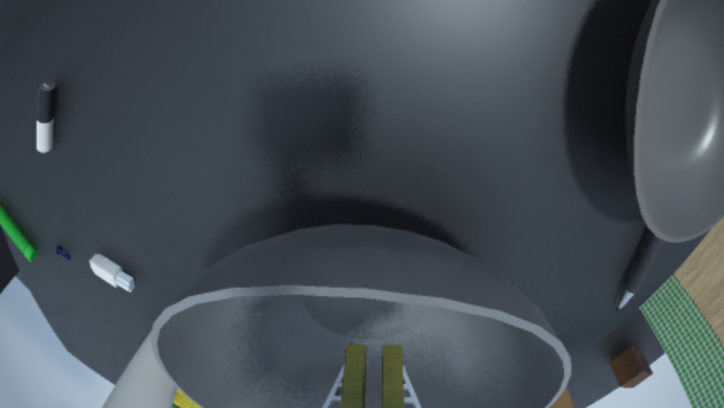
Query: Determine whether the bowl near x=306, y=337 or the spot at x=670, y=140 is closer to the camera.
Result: The spot at x=670, y=140.
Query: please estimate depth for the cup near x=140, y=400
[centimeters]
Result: Around 16.5 cm.
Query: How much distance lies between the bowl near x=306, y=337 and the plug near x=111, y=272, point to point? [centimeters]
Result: Around 17.2 cm.
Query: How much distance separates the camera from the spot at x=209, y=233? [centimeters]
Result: Around 16.1 cm.
